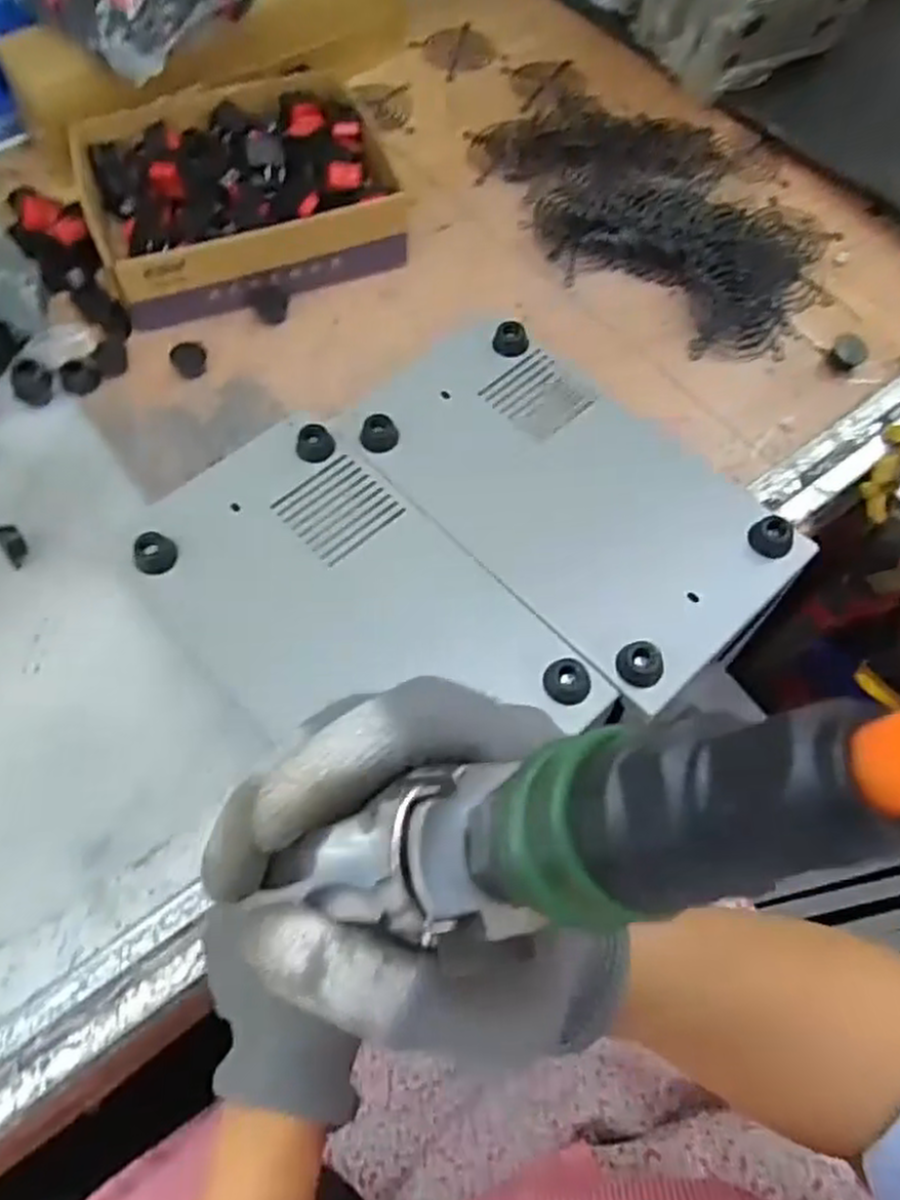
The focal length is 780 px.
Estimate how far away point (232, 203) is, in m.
0.550
